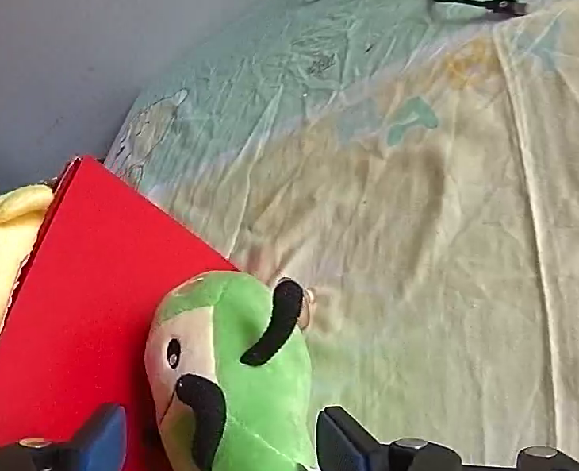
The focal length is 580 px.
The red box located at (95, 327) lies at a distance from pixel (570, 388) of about 8.7 inches.
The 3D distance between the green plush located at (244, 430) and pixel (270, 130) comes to 11.8 inches.
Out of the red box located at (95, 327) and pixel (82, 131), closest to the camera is the red box located at (95, 327).
